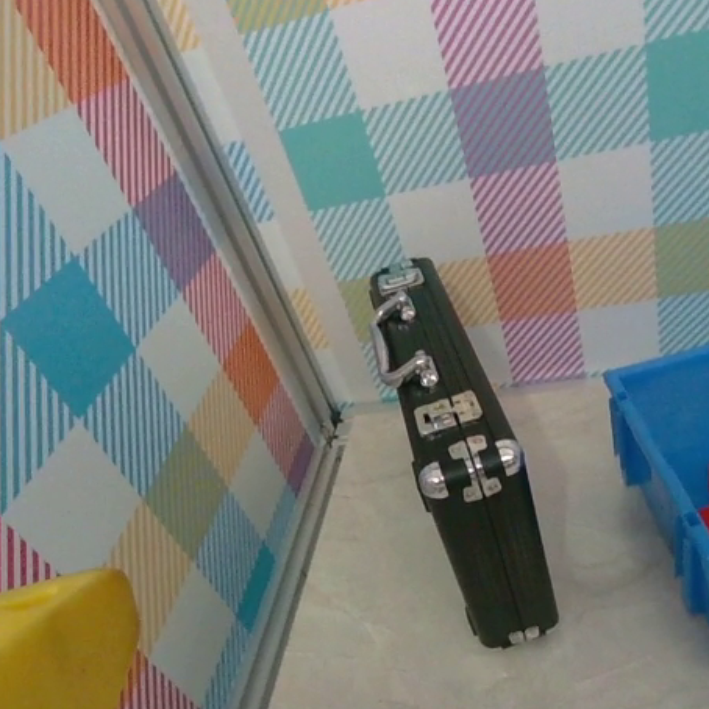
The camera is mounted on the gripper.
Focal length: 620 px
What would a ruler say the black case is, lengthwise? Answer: 13.1 inches
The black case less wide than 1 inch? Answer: No
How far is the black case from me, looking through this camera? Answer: 14.2 inches
